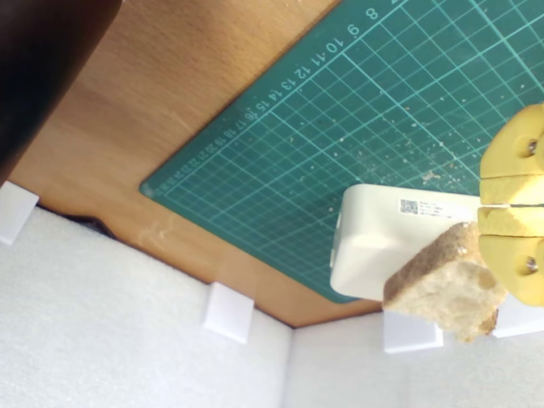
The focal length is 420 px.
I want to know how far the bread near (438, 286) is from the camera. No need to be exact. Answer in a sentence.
It's 0.33 metres away.
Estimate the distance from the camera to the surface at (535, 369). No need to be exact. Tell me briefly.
About 0.40 metres from the camera.
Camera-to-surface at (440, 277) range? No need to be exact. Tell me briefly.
Roughly 0.32 metres.
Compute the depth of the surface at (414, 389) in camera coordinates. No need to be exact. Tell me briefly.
Looks like 0.48 metres.
